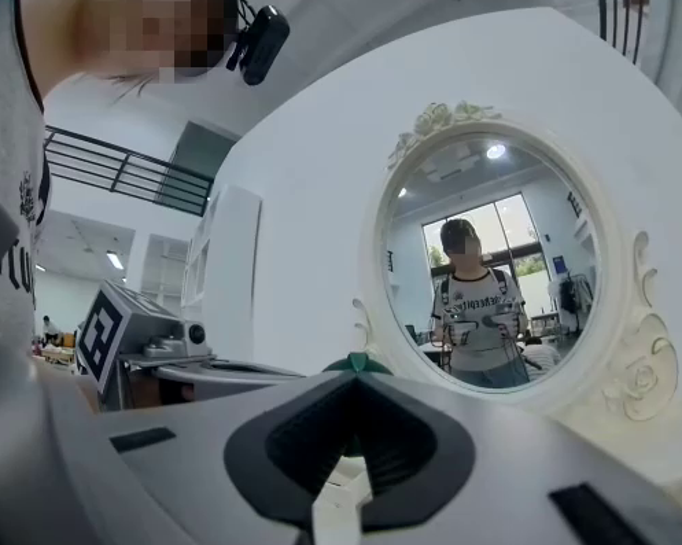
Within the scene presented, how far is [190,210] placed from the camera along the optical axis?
9.879 ft

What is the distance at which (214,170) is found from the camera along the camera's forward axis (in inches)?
133.98

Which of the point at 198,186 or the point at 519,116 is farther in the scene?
the point at 198,186

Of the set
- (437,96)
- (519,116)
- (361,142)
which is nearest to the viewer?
(519,116)

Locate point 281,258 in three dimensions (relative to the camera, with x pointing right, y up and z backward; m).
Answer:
(-0.258, 0.059, -0.897)

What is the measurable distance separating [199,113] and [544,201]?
4.994m

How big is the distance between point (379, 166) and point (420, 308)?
1.427 ft

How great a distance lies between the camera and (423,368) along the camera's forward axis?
37.2 cm

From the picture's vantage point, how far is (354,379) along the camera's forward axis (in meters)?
0.098

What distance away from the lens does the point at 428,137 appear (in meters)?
0.413

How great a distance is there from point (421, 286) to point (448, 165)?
0.298m

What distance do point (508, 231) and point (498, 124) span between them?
0.754 ft

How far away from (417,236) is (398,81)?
2.126 feet

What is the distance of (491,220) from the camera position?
35.5 cm

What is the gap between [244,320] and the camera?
3.256 feet

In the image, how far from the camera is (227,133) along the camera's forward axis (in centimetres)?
343.2

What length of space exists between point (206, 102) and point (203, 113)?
0.702 ft

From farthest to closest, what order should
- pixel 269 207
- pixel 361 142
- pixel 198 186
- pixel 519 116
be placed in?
pixel 198 186 > pixel 269 207 > pixel 361 142 > pixel 519 116

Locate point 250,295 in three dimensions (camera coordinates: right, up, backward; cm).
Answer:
(-47.0, -12.2, -104.4)

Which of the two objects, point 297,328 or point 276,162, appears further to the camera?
point 276,162

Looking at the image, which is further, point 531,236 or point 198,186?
point 198,186

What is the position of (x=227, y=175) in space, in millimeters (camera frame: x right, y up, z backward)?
(-1511, 1253, -2417)

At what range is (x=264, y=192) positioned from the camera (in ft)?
4.059
